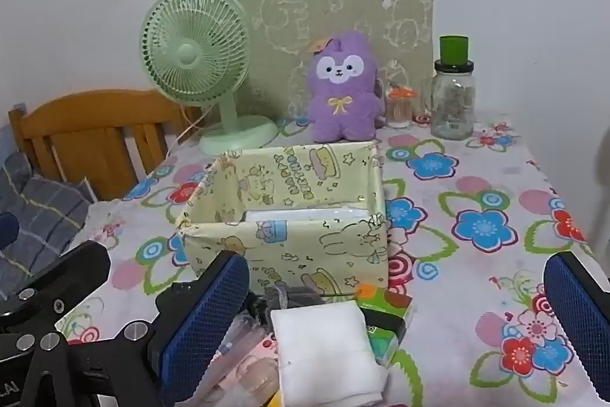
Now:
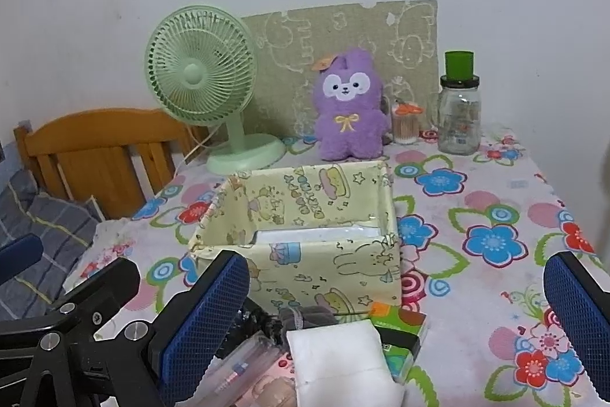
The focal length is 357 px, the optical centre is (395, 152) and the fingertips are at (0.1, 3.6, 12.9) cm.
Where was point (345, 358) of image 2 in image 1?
[330, 340]
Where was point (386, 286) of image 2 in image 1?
[372, 267]
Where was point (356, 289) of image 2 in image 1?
[342, 270]
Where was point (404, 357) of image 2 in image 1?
[389, 340]
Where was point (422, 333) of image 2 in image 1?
[408, 316]
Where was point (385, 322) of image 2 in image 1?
[370, 304]
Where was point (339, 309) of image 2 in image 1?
[326, 290]
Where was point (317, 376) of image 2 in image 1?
[301, 357]
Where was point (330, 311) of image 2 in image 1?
[316, 292]
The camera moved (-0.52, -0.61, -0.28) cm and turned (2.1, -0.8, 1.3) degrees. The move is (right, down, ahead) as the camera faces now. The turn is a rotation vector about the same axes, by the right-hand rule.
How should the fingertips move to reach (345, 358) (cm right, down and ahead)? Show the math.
Same point in image 1: (330, 340)
Lens distortion: too large to triangulate
Depth ~ 23.1 cm
Right of the camera ~ -3.7 cm
Down from the camera ~ 15.2 cm
Offset = (right, down, depth) - fingertips = (-3.7, 15.2, 23.1) - (0.1, 3.6, 12.9) = (-3.8, 11.6, 10.2) cm
Would the fingertips close on that exact spot? no
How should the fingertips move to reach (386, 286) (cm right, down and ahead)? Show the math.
Same point in image 1: (372, 267)
Lens distortion: small
Corrected for the turn = (372, 267) rotated by (-2.1, 0.8, -1.3) degrees = (380, 282)
Shift in x = 380 - 386 = -6 px, too small to triangulate
Depth ~ 31.4 cm
Right of the camera ~ -0.9 cm
Down from the camera ~ 12.4 cm
Offset = (right, down, depth) - fingertips = (-0.9, 12.4, 31.4) - (0.1, 3.6, 12.9) = (-1.0, 8.8, 18.5) cm
Would the fingertips close on that exact spot? no
